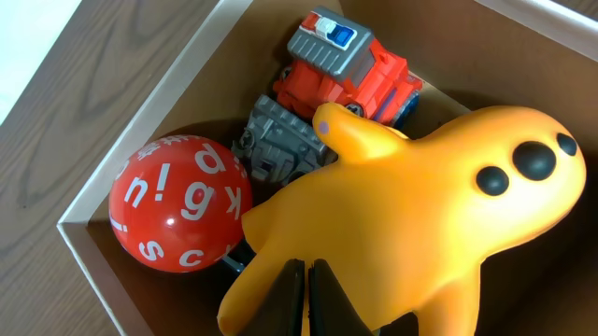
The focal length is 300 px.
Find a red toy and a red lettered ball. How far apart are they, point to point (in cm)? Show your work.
Red toy: at (346, 71), depth ≈ 12.8 cm
Red lettered ball: at (181, 189), depth ≈ 12.1 cm
Difference across the image ≈ 8.3 cm
Depth difference = 12.8 - 12.1 = 0.7 cm
Distance = √(difference across the image² + depth difference²) = √(8.3² + 0.7²) = 8.3 cm
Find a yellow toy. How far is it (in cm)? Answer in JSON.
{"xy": [424, 203], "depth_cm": 10.8}
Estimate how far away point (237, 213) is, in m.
0.14
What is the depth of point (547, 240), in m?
0.16
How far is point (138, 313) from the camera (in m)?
0.13
